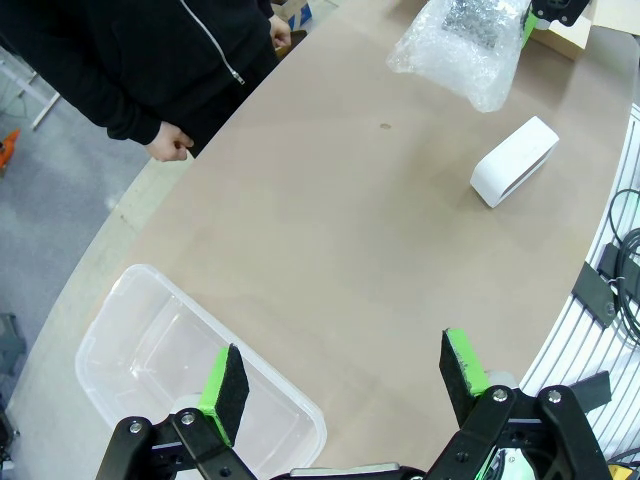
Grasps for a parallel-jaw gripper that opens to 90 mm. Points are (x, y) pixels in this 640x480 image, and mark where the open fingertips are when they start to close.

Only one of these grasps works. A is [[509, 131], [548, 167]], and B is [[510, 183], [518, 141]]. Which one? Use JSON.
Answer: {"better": "A", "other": "too_narrow"}

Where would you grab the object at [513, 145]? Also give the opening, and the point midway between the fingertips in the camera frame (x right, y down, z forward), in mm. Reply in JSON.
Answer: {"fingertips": [[496, 144], [532, 179]], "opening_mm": 69, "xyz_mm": [264, -111, 428]}

